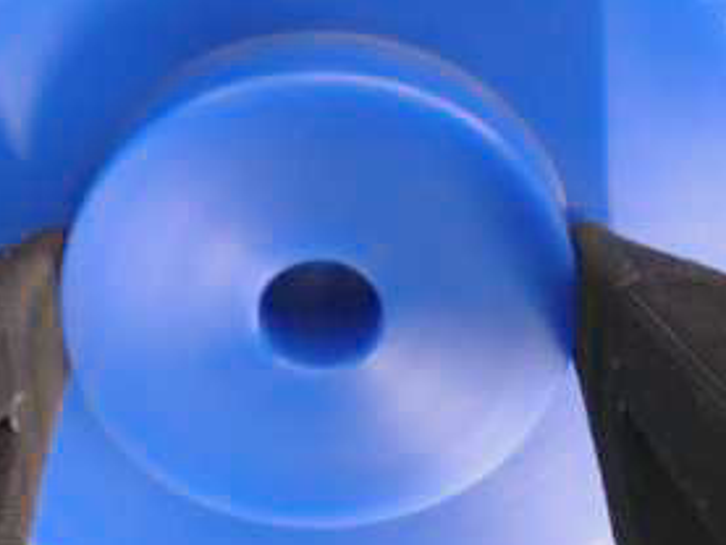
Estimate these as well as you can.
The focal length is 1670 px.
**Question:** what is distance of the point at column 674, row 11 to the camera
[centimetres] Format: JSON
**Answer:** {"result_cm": 16.2}

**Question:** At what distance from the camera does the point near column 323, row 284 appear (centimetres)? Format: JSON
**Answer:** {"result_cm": 16.9}

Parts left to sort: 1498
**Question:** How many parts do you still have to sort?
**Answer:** There are 1498 parts left to sort.

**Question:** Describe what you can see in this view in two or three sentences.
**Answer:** A smooth, shiny blue round piece with a dark round centre fills most of the view. A dark gripper finger is on each side of it, and the background is also mostly blue. The picture is rather blurry.

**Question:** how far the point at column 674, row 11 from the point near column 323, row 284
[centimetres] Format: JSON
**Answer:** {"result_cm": 4.4}

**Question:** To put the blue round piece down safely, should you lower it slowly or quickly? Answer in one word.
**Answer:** Slowly

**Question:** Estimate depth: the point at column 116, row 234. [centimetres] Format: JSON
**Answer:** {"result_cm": 15.7}

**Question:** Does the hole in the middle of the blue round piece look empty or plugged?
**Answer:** The hole looks empty.

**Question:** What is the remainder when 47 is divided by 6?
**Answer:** The remainder is 5.

